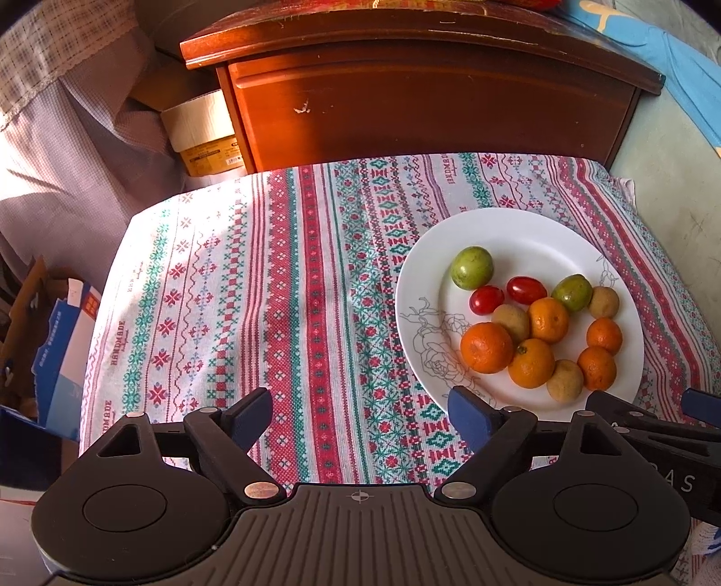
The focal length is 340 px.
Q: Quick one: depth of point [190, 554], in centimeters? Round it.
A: about 4 centimeters
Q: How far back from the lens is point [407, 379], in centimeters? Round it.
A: about 21 centimeters
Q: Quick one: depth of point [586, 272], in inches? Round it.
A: about 9 inches
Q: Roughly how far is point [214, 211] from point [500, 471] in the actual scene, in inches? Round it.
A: about 12 inches
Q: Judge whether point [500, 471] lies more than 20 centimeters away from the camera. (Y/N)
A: N
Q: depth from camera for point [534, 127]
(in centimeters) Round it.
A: about 29 centimeters
